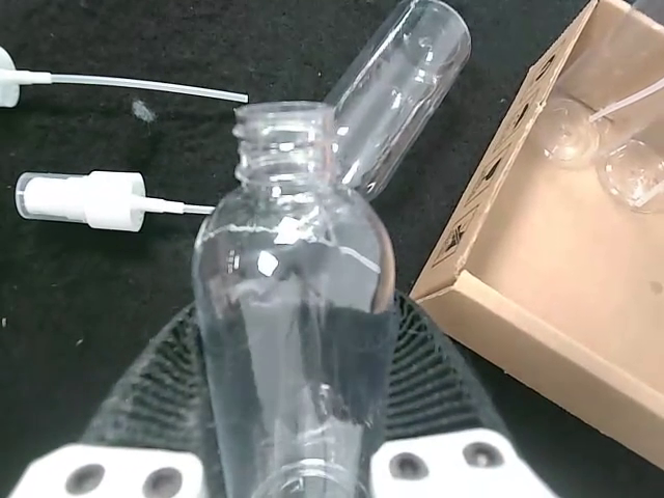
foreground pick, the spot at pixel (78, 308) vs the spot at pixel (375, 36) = The spot at pixel (78, 308).
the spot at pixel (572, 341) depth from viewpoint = 14 centimetres.
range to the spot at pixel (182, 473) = 8 centimetres.
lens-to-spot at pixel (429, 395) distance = 9 centimetres.
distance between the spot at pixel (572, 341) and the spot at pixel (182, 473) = 12 centimetres.
